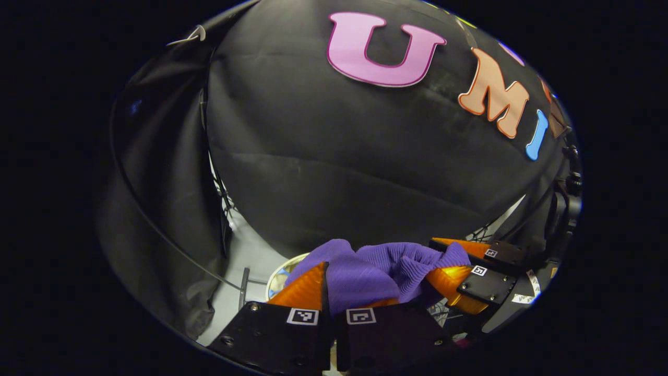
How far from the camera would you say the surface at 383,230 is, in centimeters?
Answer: about 58.9 cm
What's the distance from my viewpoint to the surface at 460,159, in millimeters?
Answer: about 381 mm
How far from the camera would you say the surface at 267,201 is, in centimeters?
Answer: about 50.1 cm
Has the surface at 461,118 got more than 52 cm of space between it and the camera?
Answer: nope
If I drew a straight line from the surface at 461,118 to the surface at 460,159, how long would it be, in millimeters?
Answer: about 141 mm
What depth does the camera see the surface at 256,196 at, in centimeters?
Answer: about 49.1 cm
